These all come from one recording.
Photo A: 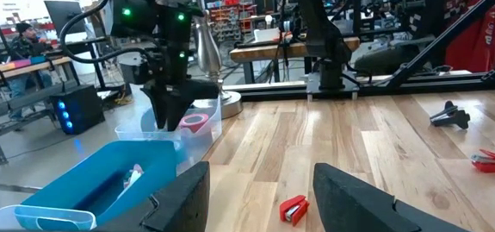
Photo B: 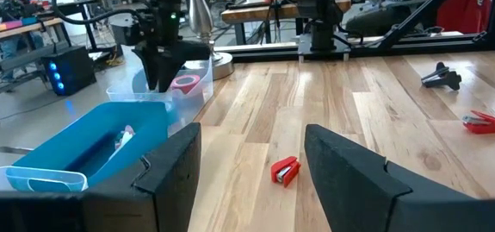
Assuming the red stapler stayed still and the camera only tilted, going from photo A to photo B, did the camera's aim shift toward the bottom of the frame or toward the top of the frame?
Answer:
toward the bottom of the frame
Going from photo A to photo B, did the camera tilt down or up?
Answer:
down
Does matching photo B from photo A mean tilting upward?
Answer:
no
